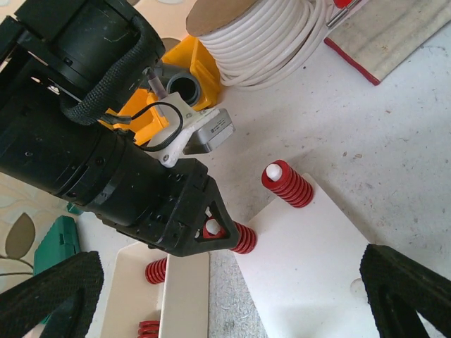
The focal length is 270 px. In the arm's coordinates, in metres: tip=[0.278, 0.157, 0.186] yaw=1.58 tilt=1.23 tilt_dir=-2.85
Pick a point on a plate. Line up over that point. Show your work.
Plate: at (310, 267)
Going straight down, the gripper lands at: (371, 323)
Gap right in the picture: about -0.038 m
Gap up in the picture: about 0.048 m
Picture right, in the arm's axes = (cos(yaw), sin(yaw)) = (cos(1.58), sin(1.58)) = (-0.009, 1.000)
Picture up, in the arm's axes = (-sin(yaw), cos(yaw)) = (-1.000, -0.009)
Move = gap right * picture right + gap up * picture up = -0.038 * (-0.009, 1.000) + 0.048 * (-1.000, -0.009) = (-0.048, -0.038) m
Target = tip + move = (0.278, 0.157) + (-0.048, -0.038) = (0.230, 0.119) m
Distance to move = sqrt((-0.048)^2 + (-0.038)^2) = 0.061 m
Already lined up (within 0.02 m)? 0.061 >= 0.02, so no
